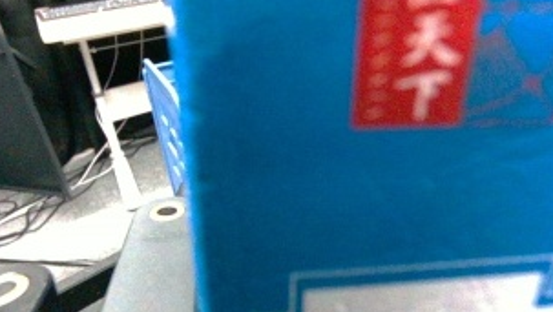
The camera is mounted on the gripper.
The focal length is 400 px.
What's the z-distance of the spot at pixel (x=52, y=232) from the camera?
roughly 157.7 centimeters

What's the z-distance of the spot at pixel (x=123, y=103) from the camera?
roughly 180.0 centimeters

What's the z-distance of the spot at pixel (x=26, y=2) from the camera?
roughly 155.0 centimeters

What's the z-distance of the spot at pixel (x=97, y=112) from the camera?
roughly 187.4 centimeters

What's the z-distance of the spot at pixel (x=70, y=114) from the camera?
roughly 187.0 centimeters

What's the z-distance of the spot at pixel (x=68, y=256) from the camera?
roughly 145.4 centimeters

